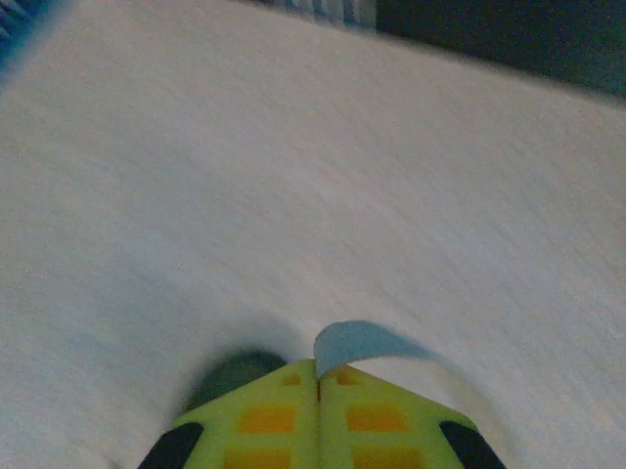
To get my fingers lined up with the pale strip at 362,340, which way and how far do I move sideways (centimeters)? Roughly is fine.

3 to the right

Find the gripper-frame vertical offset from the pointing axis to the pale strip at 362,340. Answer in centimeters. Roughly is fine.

13 down

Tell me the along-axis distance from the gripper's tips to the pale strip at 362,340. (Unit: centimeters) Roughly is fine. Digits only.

16

